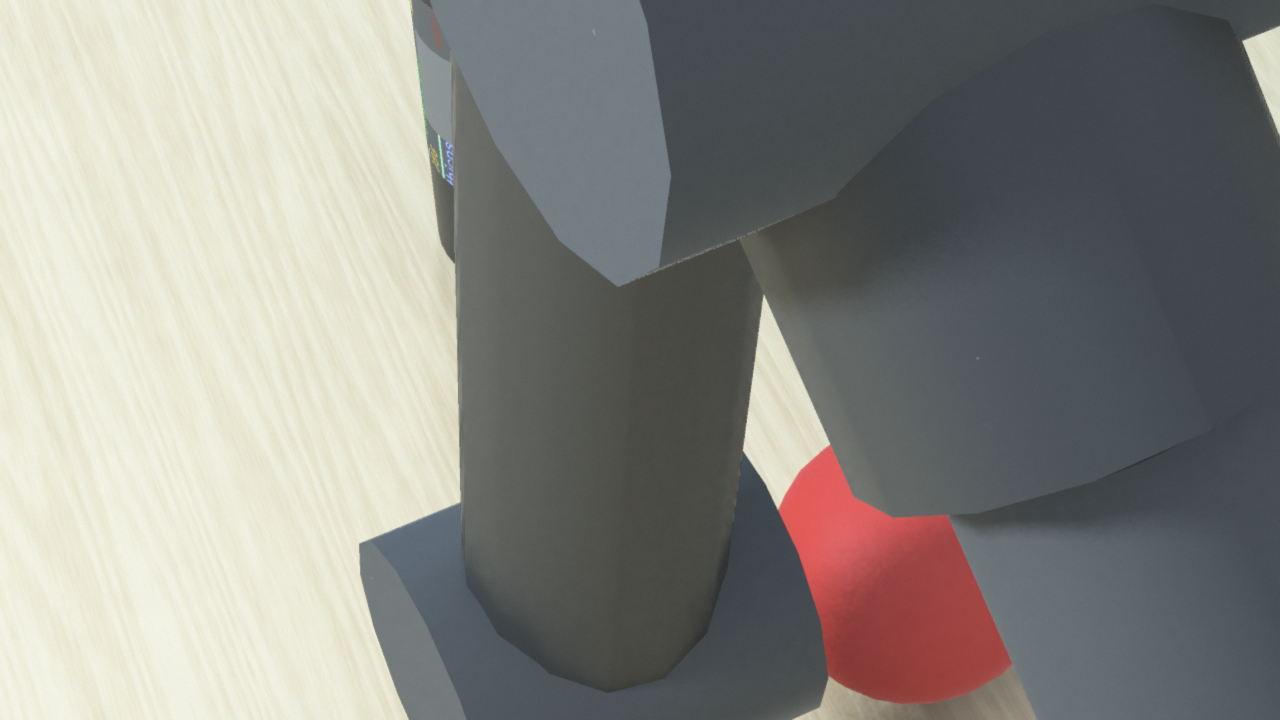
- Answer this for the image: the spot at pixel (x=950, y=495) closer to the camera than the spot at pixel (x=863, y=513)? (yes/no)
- yes
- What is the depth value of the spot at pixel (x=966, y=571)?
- 82.4 centimeters.
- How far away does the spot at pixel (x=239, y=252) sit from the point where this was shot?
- Roughly 99.6 centimeters from the viewpoint.
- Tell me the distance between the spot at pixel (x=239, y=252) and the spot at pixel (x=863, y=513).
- Somewhere around 26.4 centimeters.
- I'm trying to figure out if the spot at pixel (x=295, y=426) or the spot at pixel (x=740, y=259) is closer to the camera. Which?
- It's the spot at pixel (x=740, y=259).
